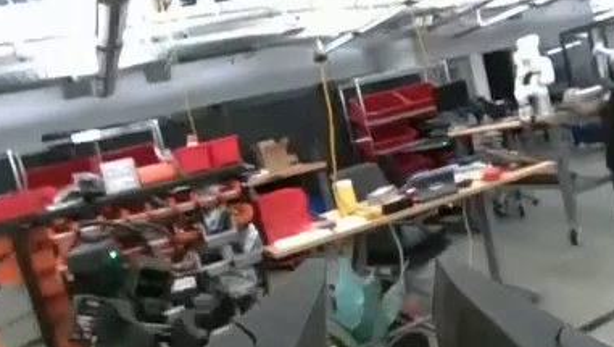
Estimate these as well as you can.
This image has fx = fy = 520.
closest to lens, the point at (307, 141) or the point at (20, 217):
point at (20, 217)
closest to lens, the point at (547, 233) or the point at (365, 260):
point at (365, 260)
closest to lens, the point at (469, 294) or the point at (42, 331):
point at (469, 294)
the point at (469, 183) distance to camera (centimetres):
291
